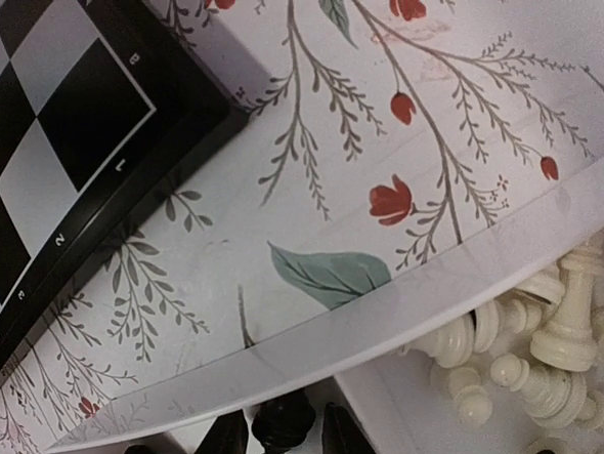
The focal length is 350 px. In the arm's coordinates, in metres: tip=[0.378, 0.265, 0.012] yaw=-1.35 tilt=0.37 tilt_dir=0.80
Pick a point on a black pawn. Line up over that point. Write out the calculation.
Black pawn: pixel (284, 420)
Going straight down, the gripper lands at: (282, 422)
Offset right in the image ≈ 0.002 m
Offset up in the image ≈ 0.003 m
Image right, in the arm's axes = (cos(yaw), sin(yaw)) = (cos(-1.35), sin(-1.35)) = (0.219, -0.976)
Image up, in the arm's axes = (-sin(yaw), cos(yaw)) = (0.976, 0.219)
Move = offset right * image right + offset up * image up = 0.002 * (0.219, -0.976) + 0.003 * (0.976, 0.219) = (0.003, -0.001) m
Target = tip + move = (0.378, 0.265) + (0.003, -0.001) = (0.381, 0.264) m
Length of the move = sqrt(0.003^2 + (-0.001)^2) = 0.003 m
Lined up before moving (within 0.02 m)? 0.003 < 0.02, so yes
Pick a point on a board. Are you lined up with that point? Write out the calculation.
Board: pixel (77, 101)
Going straight down, the gripper lands at: (282, 422)
Offset right in the image ≈ -0.054 m
Offset up in the image ≈ 0.093 m
Image right, in the arm's axes = (cos(yaw), sin(yaw)) = (cos(-1.35), sin(-1.35)) = (0.219, -0.976)
Image up, in the arm's axes = (-sin(yaw), cos(yaw)) = (0.976, 0.219)
Move = offset right * image right + offset up * image up = -0.054 * (0.219, -0.976) + 0.093 * (0.976, 0.219) = (0.079, 0.073) m
Target = tip + move = (0.378, 0.265) + (0.079, 0.073) = (0.457, 0.338) m
Length of the move = sqrt(0.079^2 + 0.073^2) = 0.108 m
Lined up (within 0.02 m)? 0.108 >= 0.02, so no
